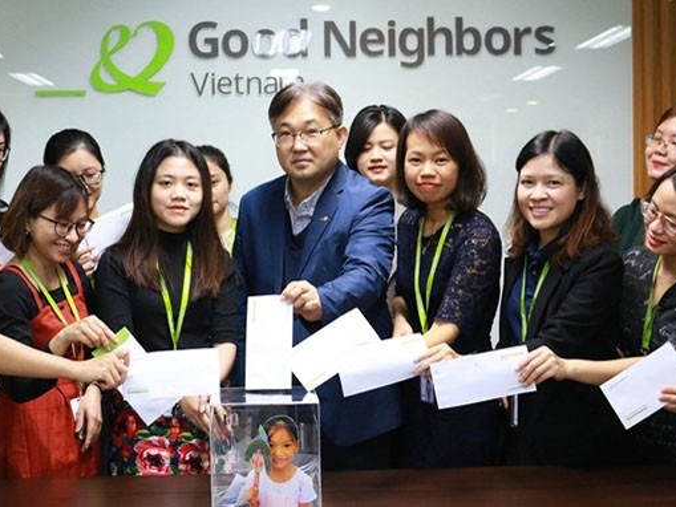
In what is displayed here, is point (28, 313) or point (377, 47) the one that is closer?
point (28, 313)

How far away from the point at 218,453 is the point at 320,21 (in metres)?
3.57

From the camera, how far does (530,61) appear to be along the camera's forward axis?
5240mm

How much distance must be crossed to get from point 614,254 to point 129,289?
1.43 m

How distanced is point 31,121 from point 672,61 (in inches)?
136

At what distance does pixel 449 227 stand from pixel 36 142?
2.95 m

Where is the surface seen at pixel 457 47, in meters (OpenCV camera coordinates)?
(0.65, -1.12, 5.22)

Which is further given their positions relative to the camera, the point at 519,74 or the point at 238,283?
the point at 519,74

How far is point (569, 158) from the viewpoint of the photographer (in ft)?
9.29

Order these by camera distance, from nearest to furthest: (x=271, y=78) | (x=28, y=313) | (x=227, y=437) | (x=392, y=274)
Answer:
(x=227, y=437)
(x=28, y=313)
(x=392, y=274)
(x=271, y=78)

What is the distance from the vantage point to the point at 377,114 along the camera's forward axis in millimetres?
4015

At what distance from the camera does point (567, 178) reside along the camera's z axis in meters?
2.82

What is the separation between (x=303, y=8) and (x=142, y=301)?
2770 mm

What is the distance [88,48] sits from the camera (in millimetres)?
5131

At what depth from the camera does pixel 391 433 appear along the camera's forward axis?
10.1 feet

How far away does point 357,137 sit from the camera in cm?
399

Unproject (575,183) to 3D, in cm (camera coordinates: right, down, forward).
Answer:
(70, -20, 284)

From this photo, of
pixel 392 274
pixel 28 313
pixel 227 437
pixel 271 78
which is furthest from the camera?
pixel 271 78

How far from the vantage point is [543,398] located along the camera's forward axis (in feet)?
9.15

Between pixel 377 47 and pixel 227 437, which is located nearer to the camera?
pixel 227 437

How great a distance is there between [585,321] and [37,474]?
5.30 ft

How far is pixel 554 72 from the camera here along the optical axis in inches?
207

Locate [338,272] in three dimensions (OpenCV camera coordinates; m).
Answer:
(0.00, 0.06, 3.00)
